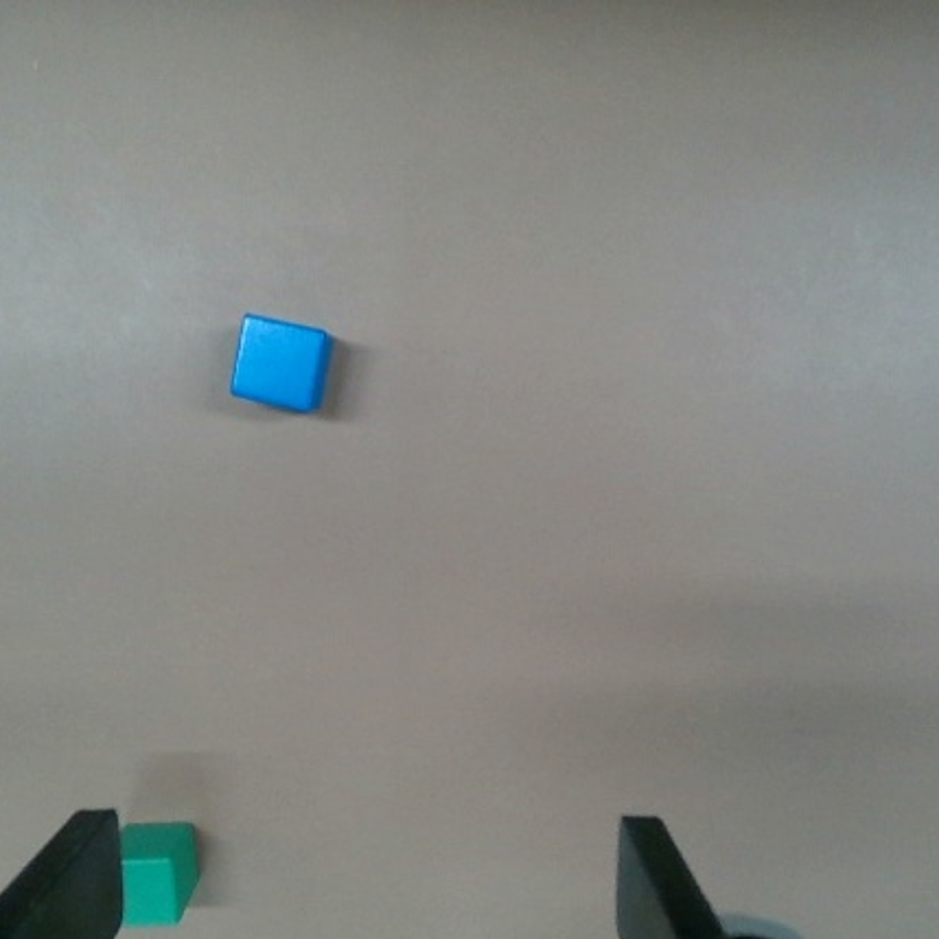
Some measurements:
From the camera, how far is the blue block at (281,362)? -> 0.507 m
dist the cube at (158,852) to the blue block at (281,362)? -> 0.335 m
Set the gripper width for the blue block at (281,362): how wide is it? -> 0.054 m
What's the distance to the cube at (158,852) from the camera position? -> 0.564 m
